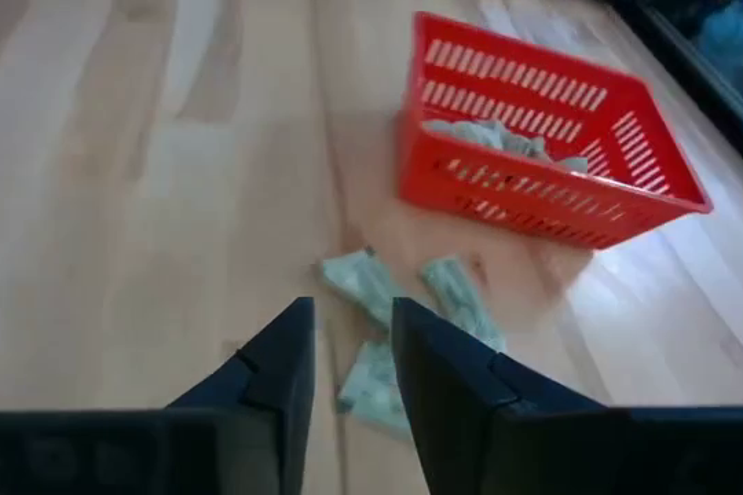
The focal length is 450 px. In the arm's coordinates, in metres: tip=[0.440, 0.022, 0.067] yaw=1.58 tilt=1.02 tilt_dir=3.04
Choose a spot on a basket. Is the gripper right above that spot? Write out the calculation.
Basket: at (483, 76)
Where the gripper would land: (311, 416)
Gap right in the image ≈ 0.101 m
Gap up in the image ≈ 0.202 m
Image right, in the arm's axes = (cos(yaw), sin(yaw)) = (cos(1.58), sin(1.58)) = (-0.009, 1.000)
Image up, in the arm's axes = (-sin(yaw), cos(yaw)) = (-1.000, -0.009)
Move = gap right × image right + gap up × image up = 0.101 × (-0.009, 1.000) + 0.202 × (-1.000, -0.009) = (-0.203, 0.099) m
Goal = tip + move = (0.440, 0.022) + (-0.203, 0.099) = (0.237, 0.121) m
Length of the move = √((-0.203)² + 0.099²) = 0.226 m
Lined up (within 0.02 m)? 0.226 ≥ 0.02, so no
